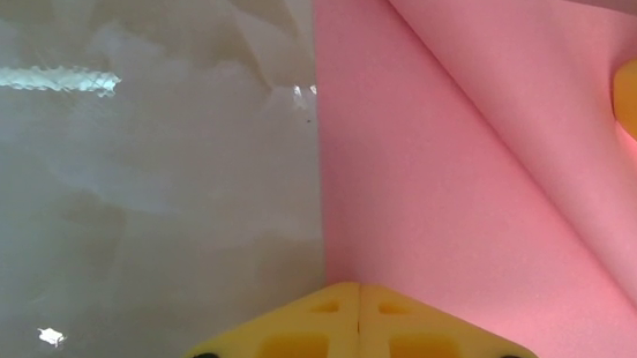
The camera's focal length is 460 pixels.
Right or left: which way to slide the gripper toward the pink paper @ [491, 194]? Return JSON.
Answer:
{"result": "right"}
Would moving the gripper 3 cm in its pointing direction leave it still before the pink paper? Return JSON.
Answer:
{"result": false}
